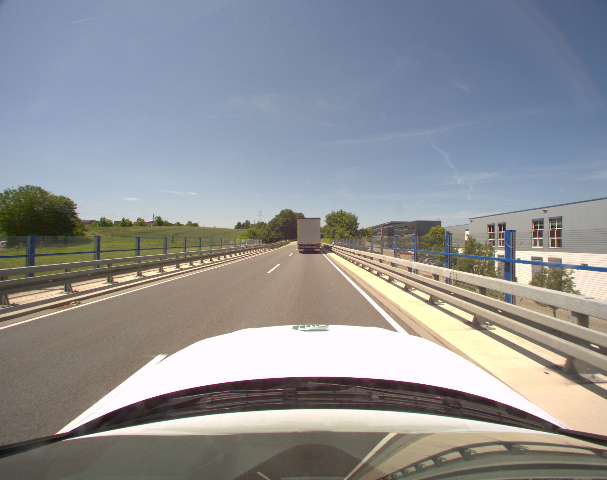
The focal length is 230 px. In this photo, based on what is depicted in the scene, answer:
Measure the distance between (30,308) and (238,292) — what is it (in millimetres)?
4385

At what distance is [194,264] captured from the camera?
1344cm

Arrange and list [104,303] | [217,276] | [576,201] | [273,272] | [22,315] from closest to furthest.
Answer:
1. [22,315]
2. [104,303]
3. [217,276]
4. [273,272]
5. [576,201]

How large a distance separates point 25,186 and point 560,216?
4901 inches

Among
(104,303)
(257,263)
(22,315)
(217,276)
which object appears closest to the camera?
(22,315)

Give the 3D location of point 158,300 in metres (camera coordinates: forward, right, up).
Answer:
(5.77, -3.80, -1.55)

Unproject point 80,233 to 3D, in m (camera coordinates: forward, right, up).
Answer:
(77.42, -77.61, 1.60)

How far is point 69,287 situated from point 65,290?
0.10m

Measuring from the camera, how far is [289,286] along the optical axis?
7.45m

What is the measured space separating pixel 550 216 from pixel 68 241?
12187 cm

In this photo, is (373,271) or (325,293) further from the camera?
(373,271)

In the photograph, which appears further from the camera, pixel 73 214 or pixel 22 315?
pixel 73 214

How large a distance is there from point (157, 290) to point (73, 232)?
97763 mm

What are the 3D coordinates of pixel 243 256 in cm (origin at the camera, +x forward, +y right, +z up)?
(2088, -592, -162)

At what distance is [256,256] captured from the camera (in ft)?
74.6

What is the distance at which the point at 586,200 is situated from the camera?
3471 centimetres

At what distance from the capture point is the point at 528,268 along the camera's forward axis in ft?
144

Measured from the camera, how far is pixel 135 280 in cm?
832

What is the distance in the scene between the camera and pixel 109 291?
22.4 feet

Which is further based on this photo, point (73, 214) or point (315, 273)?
point (73, 214)

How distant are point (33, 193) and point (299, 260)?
9164cm

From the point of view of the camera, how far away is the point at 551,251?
39.8 m

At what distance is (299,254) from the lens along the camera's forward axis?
78.4 ft
